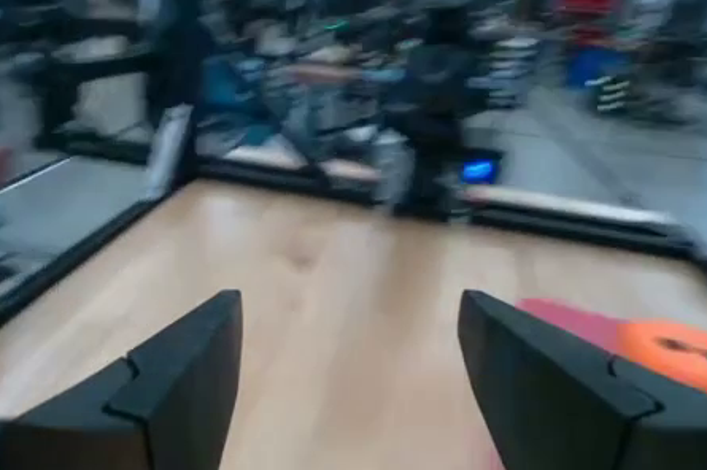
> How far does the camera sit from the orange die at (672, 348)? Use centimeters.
36.0
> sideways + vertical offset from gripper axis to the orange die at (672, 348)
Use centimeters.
right: 24.5 and down: 14.9
